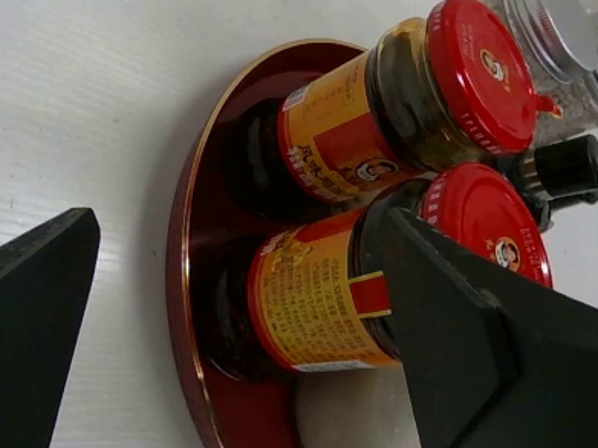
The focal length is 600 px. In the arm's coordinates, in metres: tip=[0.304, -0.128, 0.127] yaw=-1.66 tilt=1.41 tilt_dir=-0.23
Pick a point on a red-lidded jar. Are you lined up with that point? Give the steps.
Red-lidded jar: at (441, 97)
Where the gripper would land if lowered straight down: (40, 302)
Offset right in the image: about 0.080 m
Offset up in the image: about 0.062 m
Image right, in the arm's axes = (cos(yaw), sin(yaw)) = (cos(-1.66), sin(-1.66)) = (-0.089, -0.996)
Image up, in the arm's axes = (-sin(yaw), cos(yaw)) = (0.996, -0.089)
Move = offset right * image right + offset up * image up = 0.080 * (-0.089, -0.996) + 0.062 * (0.996, -0.089) = (0.055, -0.085) m
Goal = tip + move = (0.304, -0.128) + (0.055, -0.085) = (0.359, -0.213) m
Length of the move = sqrt(0.055^2 + (-0.085)^2) = 0.101 m
Lined up (within 0.02 m)? 0.101 >= 0.02, so no
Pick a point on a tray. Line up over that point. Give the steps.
Tray: at (243, 421)
Where the gripper would land if lowered straight down: (40, 302)
Offset right in the image: about 0.099 m
Offset up in the image: about -0.037 m
Image right, in the arm's axes = (cos(yaw), sin(yaw)) = (cos(-1.66), sin(-1.66)) = (-0.089, -0.996)
Image up, in the arm's axes = (-sin(yaw), cos(yaw)) = (0.996, -0.089)
Move = offset right * image right + offset up * image up = 0.099 * (-0.089, -0.996) + (-0.037) * (0.996, -0.089) = (-0.046, -0.095) m
Goal = tip + move = (0.304, -0.128) + (-0.046, -0.095) = (0.258, -0.223) m
Length of the move = sqrt((-0.046)^2 + (-0.095)^2) = 0.106 m
Lined up before the move (within 0.02 m)? 0.106 >= 0.02, so no
